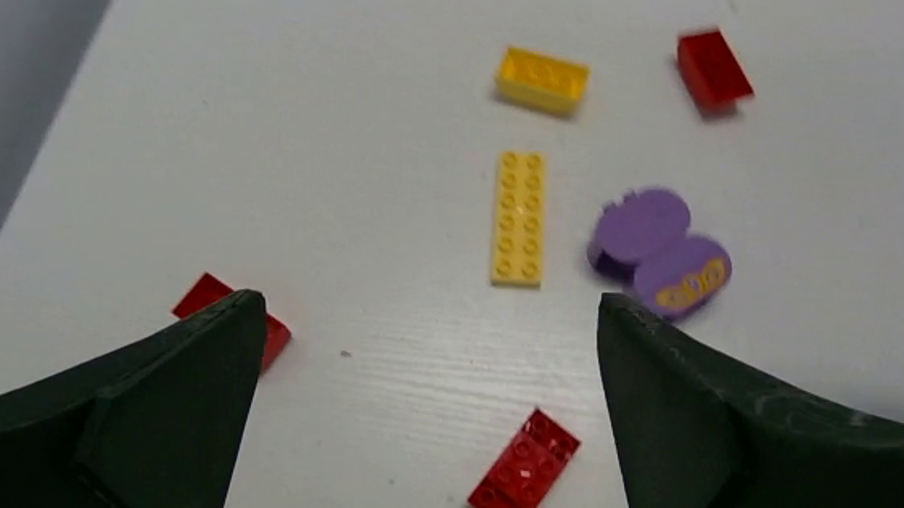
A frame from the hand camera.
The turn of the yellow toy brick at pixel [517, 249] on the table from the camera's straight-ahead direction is 6 degrees.
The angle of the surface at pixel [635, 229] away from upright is 89 degrees.
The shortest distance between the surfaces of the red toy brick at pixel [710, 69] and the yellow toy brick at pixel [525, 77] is 3 in.
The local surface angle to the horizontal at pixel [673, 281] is 0 degrees.
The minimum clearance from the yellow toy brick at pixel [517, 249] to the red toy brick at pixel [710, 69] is 5 in.
